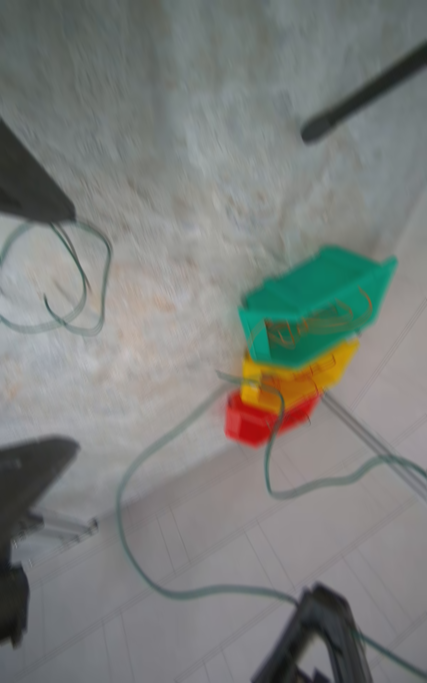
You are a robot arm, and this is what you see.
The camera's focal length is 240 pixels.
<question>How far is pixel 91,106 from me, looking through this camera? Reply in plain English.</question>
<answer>It's 0.155 meters away.</answer>
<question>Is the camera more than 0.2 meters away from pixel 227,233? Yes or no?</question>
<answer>Yes.</answer>
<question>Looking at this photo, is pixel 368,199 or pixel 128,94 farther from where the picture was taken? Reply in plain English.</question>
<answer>Pixel 368,199, it's more distant.</answer>
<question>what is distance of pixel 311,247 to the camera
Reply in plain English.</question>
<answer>0.322 meters or so.</answer>
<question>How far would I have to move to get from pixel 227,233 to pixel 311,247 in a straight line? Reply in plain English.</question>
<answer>Best guess: 0.132 meters.</answer>
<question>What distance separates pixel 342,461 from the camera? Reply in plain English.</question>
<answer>Estimated at 0.659 meters.</answer>
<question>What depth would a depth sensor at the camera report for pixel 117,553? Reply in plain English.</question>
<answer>0.577 meters.</answer>
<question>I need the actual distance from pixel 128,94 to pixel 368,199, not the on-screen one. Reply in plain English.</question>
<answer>Around 0.292 meters, point to point.</answer>
